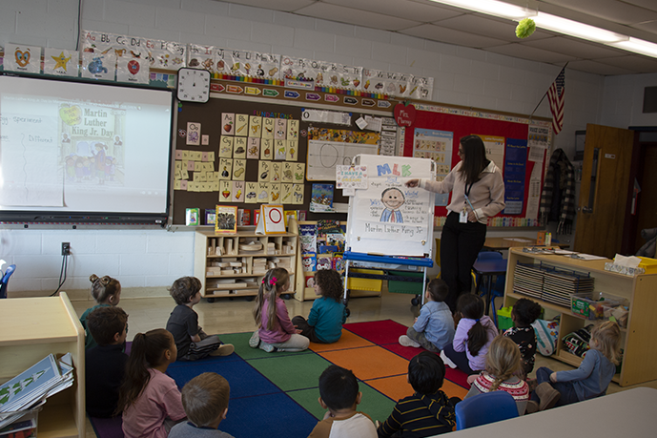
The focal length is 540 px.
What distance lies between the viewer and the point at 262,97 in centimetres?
565

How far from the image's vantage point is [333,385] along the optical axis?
7.06 feet

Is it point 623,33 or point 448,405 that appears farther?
point 623,33

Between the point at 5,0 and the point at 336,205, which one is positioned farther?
the point at 336,205

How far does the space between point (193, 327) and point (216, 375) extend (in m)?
1.70

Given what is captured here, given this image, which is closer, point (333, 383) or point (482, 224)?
point (333, 383)

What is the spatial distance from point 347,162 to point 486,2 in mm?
2297

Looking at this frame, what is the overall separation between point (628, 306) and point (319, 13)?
4.04m

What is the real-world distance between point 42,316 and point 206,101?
364 centimetres

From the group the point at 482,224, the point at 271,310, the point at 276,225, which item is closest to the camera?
the point at 271,310

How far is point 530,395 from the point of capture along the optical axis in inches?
127

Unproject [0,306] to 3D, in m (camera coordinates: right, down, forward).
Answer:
(-1.32, 0.35, 2.14)

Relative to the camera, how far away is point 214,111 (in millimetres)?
5423

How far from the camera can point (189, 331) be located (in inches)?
146

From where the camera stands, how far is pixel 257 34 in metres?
5.57

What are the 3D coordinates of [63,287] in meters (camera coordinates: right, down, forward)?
(-2.48, 0.64, 4.99)

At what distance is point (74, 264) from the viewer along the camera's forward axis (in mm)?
5010

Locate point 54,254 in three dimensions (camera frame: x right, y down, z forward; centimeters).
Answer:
(-253, 33, 492)

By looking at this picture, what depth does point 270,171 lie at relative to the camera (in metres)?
5.80

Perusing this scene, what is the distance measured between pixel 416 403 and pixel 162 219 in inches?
145

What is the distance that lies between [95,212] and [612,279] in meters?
4.57

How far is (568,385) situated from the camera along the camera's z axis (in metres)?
3.18

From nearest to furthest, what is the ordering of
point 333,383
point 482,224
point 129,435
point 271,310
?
point 333,383 → point 129,435 → point 271,310 → point 482,224
